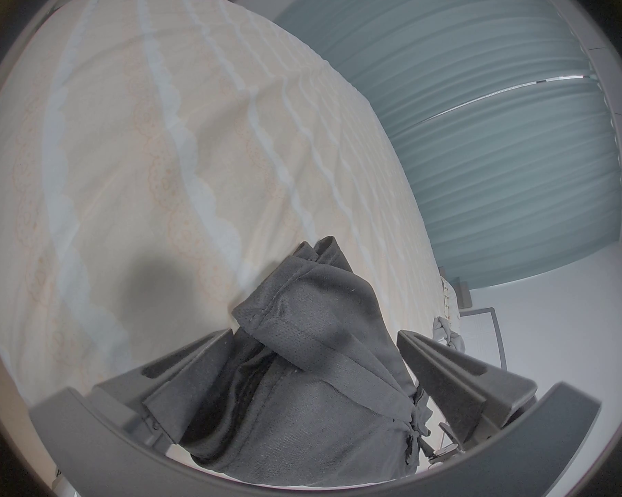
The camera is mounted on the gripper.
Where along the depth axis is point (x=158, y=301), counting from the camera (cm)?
6.2 centimeters
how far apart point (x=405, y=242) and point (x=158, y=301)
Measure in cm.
48.6 centimeters
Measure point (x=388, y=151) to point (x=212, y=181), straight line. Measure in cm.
85.9 centimeters
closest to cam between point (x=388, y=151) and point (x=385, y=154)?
Point (x=385, y=154)
